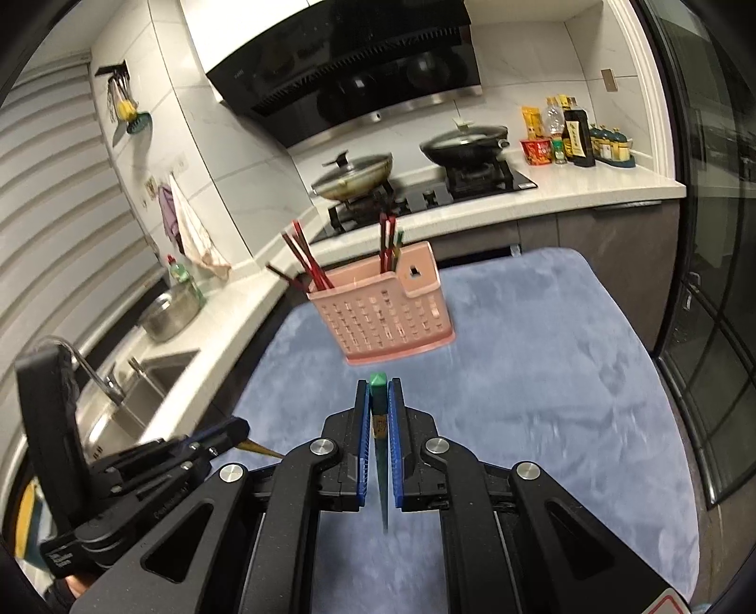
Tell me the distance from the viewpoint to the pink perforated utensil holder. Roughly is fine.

around 42 centimeters

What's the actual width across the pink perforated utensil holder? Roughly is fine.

around 18 centimeters

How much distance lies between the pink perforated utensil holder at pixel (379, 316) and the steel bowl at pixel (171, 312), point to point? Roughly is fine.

around 74 centimeters

